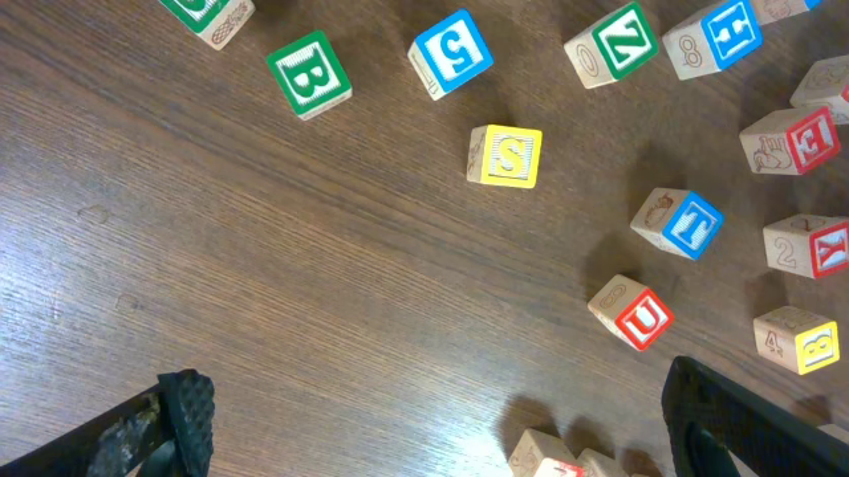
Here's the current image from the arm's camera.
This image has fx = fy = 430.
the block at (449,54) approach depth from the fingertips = 15.8 centimeters.
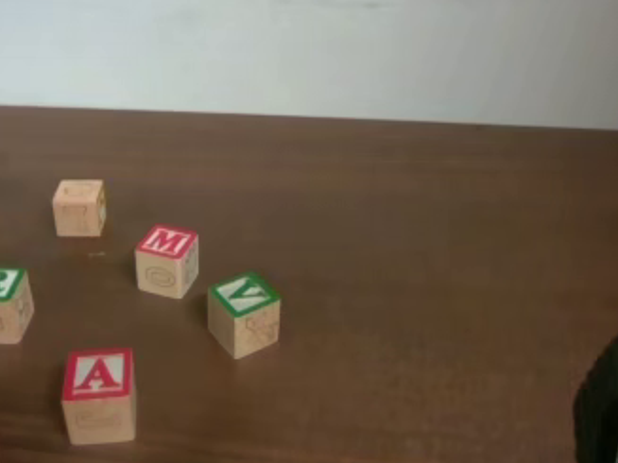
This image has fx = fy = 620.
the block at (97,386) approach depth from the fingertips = 14.2 centimeters.
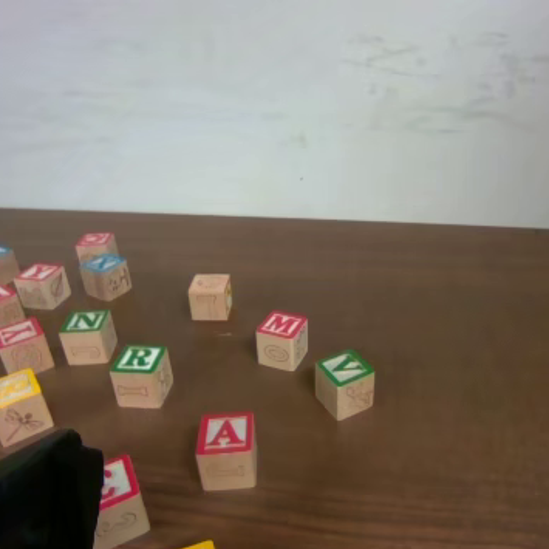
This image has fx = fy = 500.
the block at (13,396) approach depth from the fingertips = 17.6 centimeters.
